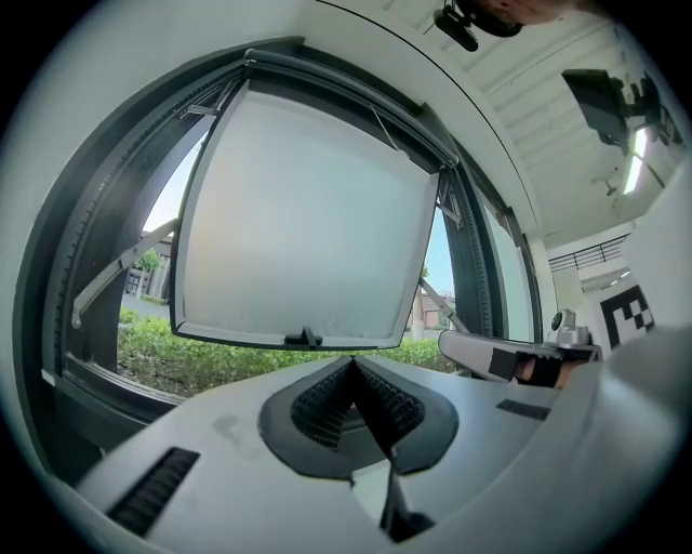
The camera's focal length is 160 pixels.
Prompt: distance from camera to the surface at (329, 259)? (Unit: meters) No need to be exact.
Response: 0.49

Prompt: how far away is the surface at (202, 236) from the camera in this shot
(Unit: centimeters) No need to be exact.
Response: 34

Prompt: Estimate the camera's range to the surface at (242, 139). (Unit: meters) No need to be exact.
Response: 0.33

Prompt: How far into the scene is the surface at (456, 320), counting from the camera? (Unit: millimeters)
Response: 446

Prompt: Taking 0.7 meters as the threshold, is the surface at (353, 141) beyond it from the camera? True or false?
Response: False

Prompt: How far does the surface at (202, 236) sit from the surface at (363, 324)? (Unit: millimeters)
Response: 565

